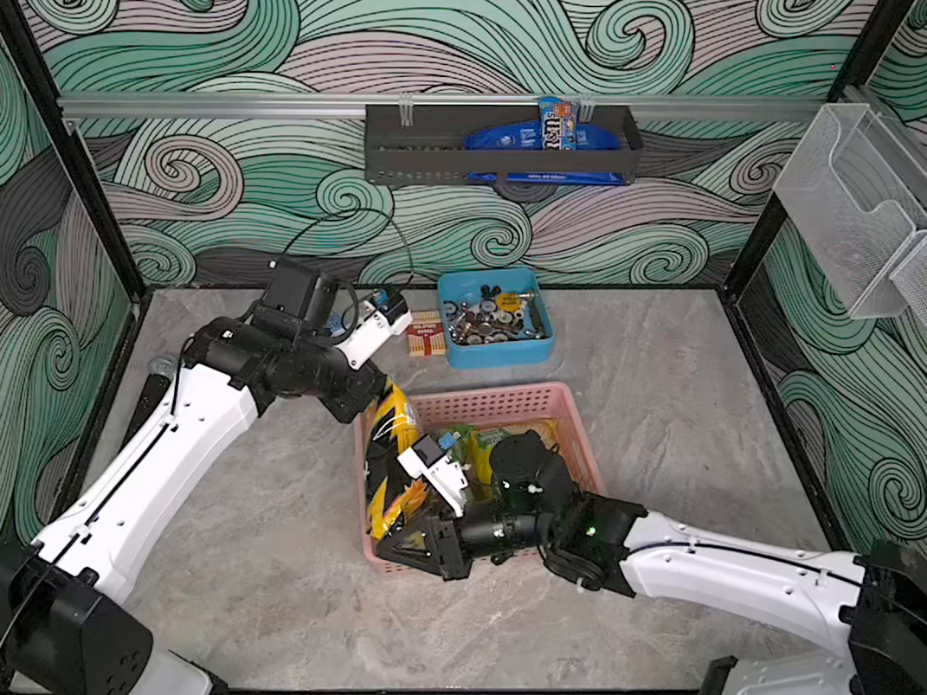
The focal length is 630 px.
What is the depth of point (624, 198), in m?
1.12
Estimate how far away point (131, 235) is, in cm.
118.4
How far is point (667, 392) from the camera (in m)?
1.08
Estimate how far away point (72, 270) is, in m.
1.06
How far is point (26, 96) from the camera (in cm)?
93.4
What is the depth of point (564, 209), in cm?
115.3
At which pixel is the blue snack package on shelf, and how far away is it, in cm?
(557, 128), 91.5 cm
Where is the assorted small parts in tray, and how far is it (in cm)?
(497, 318), 117.4 cm
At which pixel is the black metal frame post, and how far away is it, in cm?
(89, 170), 106.2 cm
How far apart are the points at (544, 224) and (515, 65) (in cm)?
31.9
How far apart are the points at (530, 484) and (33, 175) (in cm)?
85.8
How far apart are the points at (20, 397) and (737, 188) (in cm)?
121.0
